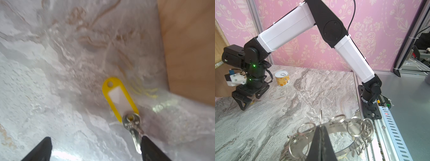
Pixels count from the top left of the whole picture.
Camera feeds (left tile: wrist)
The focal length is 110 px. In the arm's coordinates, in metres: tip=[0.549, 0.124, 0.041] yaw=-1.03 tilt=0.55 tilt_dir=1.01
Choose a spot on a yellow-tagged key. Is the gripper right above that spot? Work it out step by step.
Yellow-tagged key: at (120, 99)
Going straight down, the gripper lands at: (99, 130)
Error right in the image ≈ 0.024 m
Error up in the image ≈ 0.034 m
Image right, in the arm's axes = (cos(yaw), sin(yaw)) = (cos(-1.03), sin(-1.03)) = (0.515, -0.857)
Image up, in the arm's axes = (-sin(yaw), cos(yaw)) = (0.857, 0.515)
Move = error right × image right + error up × image up = 0.024 × (0.515, -0.857) + 0.034 × (0.857, 0.515) = (0.041, -0.003) m
Target = tip + move = (0.549, 0.124) + (0.041, -0.003) = (0.590, 0.121) m
Distance to move = √(0.041² + (-0.003)²) = 0.041 m
Lined up (within 0.02 m)? 0.041 ≥ 0.02, so no
